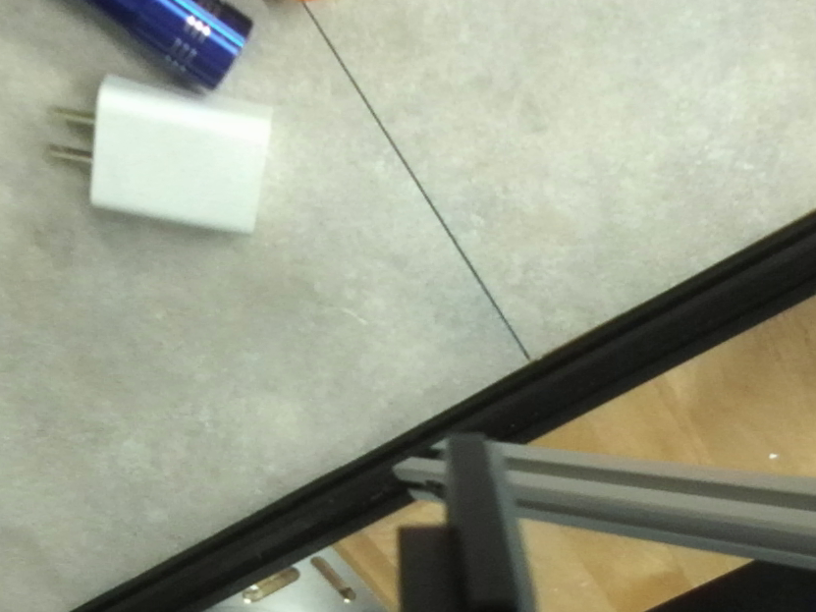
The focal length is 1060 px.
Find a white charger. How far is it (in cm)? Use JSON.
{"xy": [180, 146], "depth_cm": 32.3}
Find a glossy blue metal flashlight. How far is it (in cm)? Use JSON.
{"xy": [206, 43], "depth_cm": 31.1}
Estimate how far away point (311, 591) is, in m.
0.467
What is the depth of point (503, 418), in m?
0.401
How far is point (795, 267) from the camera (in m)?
0.372
